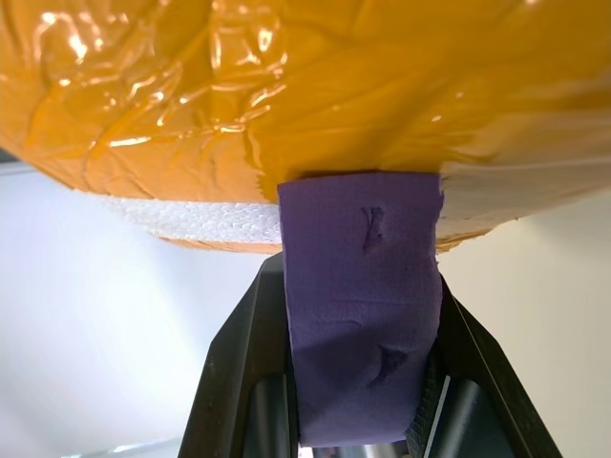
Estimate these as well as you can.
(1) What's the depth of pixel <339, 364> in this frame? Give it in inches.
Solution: 2.6 in.
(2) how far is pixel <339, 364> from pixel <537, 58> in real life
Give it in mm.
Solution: 52 mm.
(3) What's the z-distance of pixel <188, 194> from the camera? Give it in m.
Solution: 0.073 m.
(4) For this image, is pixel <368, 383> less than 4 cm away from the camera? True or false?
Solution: False.
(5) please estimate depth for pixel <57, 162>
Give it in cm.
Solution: 6.9 cm.
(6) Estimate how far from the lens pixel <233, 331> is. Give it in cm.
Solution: 6.8 cm.
